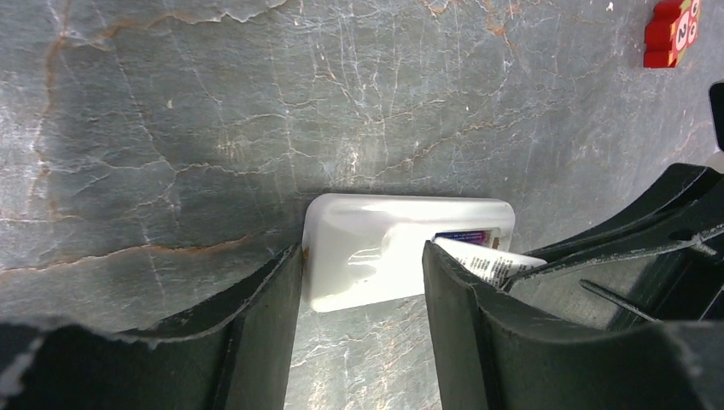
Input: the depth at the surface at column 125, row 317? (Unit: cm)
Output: 11.8
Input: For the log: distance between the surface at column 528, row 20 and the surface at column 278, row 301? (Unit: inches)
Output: 8.1
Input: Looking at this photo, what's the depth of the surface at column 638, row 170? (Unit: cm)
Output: 38.4
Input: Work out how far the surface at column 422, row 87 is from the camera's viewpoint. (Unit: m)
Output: 0.172
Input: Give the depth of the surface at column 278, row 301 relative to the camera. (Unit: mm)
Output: 103
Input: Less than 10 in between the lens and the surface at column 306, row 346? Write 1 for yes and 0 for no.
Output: 1
